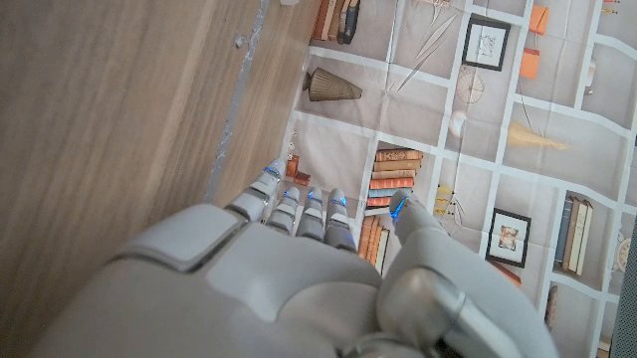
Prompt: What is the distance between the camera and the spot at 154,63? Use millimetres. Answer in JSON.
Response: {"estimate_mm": 128}

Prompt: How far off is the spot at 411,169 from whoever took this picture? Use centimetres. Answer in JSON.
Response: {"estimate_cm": 51.0}

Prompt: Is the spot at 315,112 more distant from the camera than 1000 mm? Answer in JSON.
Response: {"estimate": false}

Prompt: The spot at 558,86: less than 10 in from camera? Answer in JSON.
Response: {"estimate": false}

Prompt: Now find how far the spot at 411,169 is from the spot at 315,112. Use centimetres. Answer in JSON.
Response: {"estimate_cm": 25.3}

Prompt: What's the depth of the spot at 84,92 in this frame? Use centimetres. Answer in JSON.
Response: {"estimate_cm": 9.7}

